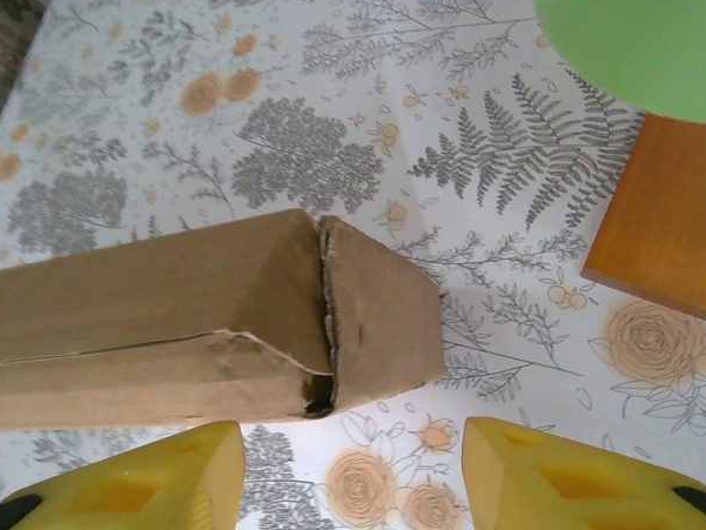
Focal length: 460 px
Estimate depth: the green disc at (638, 39).
3.1 in
Estimate depth: the spot at (686, 151).
8.8 in
Estimate depth: the spot at (161, 28).
16.8 in
Estimate depth: the spot at (408, 209).
11.4 in
Estimate depth: the spot at (451, 435).
9.7 in
Estimate depth: the spot at (311, 503).
10.4 in
